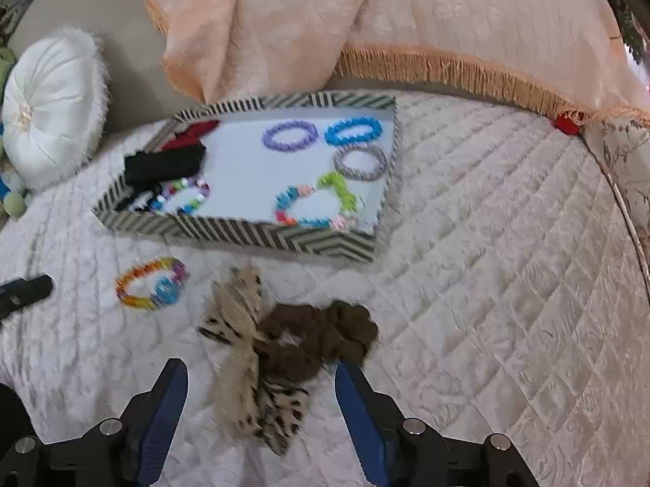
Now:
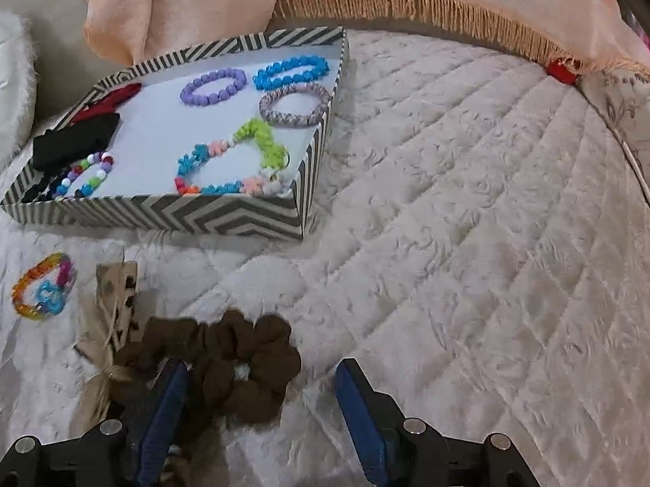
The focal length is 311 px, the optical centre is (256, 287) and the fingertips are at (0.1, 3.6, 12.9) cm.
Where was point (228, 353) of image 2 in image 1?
[337, 325]
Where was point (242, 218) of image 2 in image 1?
[337, 245]
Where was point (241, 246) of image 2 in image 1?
[330, 262]
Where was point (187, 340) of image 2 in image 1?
[308, 317]
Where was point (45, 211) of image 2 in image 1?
[143, 221]
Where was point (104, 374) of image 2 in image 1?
[249, 337]
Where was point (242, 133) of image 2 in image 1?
[323, 181]
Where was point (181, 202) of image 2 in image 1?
[294, 230]
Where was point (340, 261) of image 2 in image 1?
[395, 276]
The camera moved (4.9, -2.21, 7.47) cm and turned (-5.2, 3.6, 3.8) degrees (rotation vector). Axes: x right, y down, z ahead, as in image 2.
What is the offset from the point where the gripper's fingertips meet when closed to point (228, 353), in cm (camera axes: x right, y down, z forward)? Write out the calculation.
In image 1: (337, 325)
Lens distortion: small
Corrected for the turn = (337, 325) rotated by (5.2, -3.6, -3.8) degrees = (317, 292)
Parallax in x = 317 - 228 = 89 px
Pixels from centre = 317 - 256 = 61 px
Depth = (focal length * move right - pixels from centre * move ahead) / parallax = (311 * 4.9 - 61 * 7.47) / 89 = (1523.9 - 455.67) / 89 = 1068.23 / 89 = 12.0 cm
Right of the camera = (x - centre x) * depth / focal length = (228 - 256) * 12.0 / 311 = -1.1 cm
Down from the camera = (y - centre y) * depth / focal length = (353 - 287) * 12.0 / 311 = 2.5 cm
From the fingertips = (right, down, depth) - fingertips = (-1.1, 2.5, 12.0) - (0.1, 3.6, 12.9) = (-1.2, -1.1, -0.9) cm
Is that point where the fingertips would close? maybe
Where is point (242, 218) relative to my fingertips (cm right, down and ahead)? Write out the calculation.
In image 1: (337, 245)
Lens distortion: small
Corrected for the turn = (337, 245) rotated by (5.2, -3.6, -3.8) degrees = (314, 212)
Parallax in x = 314 - 242 = 72 px
Pixels from centre = 314 - 256 = 58 px
Depth = (focal length * move right - pixels from centre * move ahead) / parallax = (311 * 4.9 - 58 * 7.47) / 72 = (1523.9 - 433.26) / 72 = 1090.64 / 72 = 15.1 cm
Right of the camera = (x - centre x) * depth / focal length = (242 - 256) * 15.1 / 311 = -0.7 cm
Down from the camera = (y - centre y) * depth / focal length = (218 - 287) * 15.1 / 311 = -3.4 cm
From the fingertips = (right, down, depth) - fingertips = (-0.7, -3.4, 15.1) - (0.1, 3.6, 12.9) = (-0.8, -7.0, 2.2) cm
Is that point where the fingertips would close? no
